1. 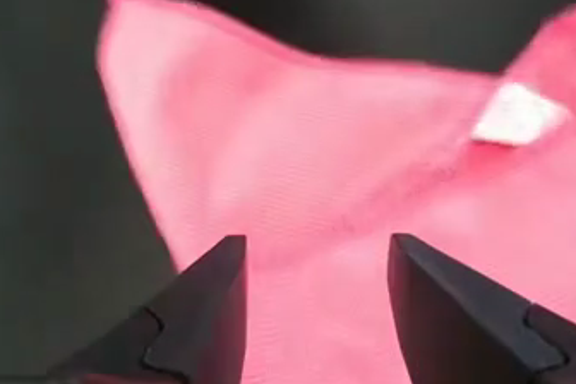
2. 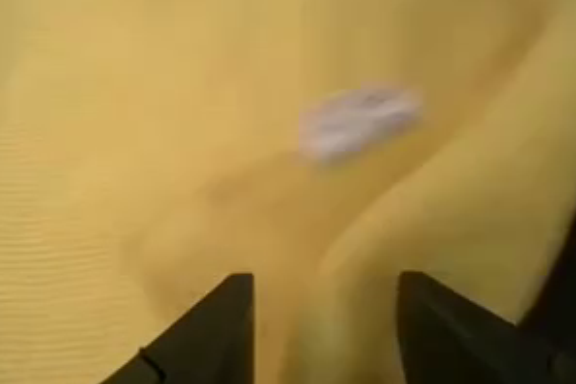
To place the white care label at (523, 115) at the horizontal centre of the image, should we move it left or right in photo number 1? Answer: left
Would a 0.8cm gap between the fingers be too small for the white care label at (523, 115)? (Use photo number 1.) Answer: yes
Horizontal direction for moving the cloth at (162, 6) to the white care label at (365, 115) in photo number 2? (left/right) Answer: right
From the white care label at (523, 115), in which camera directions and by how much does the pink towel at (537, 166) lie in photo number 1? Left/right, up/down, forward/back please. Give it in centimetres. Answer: right: 0.0cm, down: 1.8cm, back: 0.9cm
